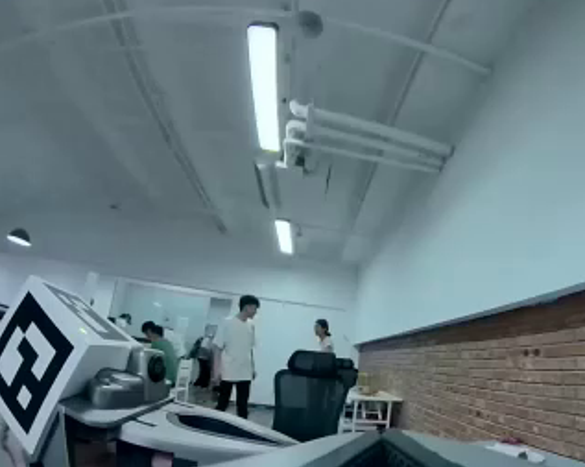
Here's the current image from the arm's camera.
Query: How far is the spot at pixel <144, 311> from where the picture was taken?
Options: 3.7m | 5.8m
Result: 5.8m
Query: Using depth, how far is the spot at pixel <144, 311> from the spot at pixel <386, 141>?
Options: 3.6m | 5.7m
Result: 5.7m
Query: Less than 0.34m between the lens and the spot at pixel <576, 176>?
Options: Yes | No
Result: No
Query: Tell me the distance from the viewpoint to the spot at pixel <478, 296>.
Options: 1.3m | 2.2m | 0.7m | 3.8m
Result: 1.3m
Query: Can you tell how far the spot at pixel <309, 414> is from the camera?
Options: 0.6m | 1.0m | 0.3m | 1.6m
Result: 1.6m
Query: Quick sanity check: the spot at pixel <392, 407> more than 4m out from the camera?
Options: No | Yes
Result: No
